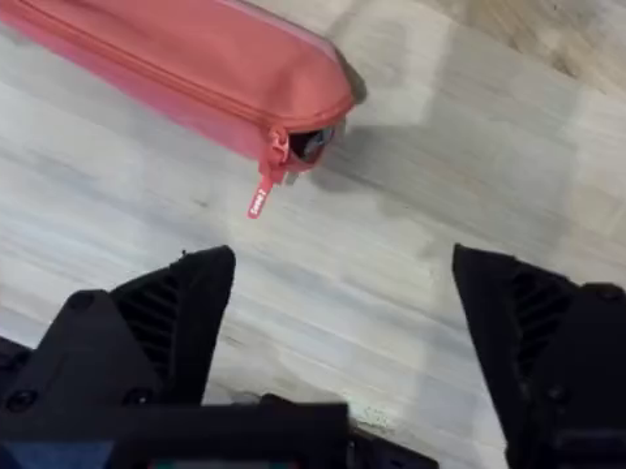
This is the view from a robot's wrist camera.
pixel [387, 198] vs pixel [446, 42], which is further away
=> pixel [387, 198]
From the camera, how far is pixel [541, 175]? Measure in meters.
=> ~0.353 m
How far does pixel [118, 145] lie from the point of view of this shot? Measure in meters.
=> ~0.401 m
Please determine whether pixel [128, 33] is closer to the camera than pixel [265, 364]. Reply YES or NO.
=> YES
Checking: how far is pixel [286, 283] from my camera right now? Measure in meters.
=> ~0.430 m
